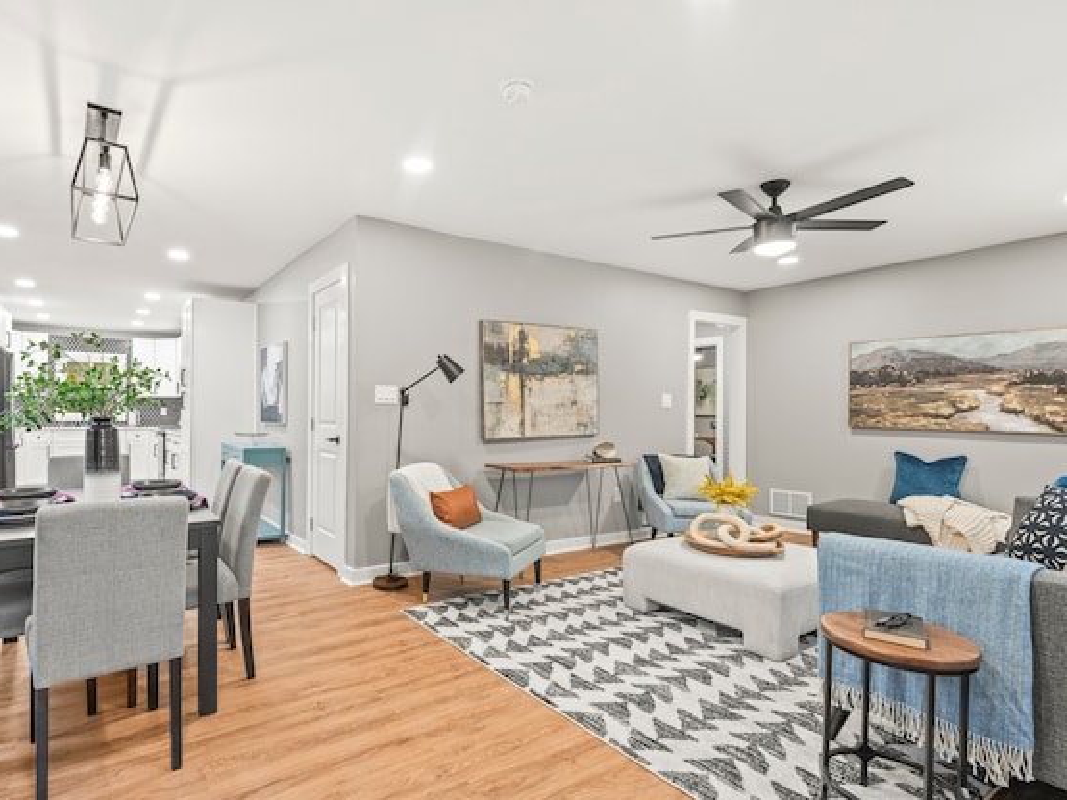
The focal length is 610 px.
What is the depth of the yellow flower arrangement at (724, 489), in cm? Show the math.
Edge pixels: (701, 482), (752, 501)
Real size: about 31.9 cm
Size in pixels = sqrt((752 - 701)^2 + (501 - 482)^2) = 54 px
Depth = focal length * real size / size in pixels = 610 * 31.9 / 54 = 360.4 cm
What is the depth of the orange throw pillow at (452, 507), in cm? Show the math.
Edge pixels: (433, 513), (478, 502)
Real size: about 29.4 cm
Size in pixels = sqrt((478 - 433)^2 + (513 - 502)^2) = 46 px
Depth = focal length * real size / size in pixels = 610 * 29.4 / 46 = 389.9 cm
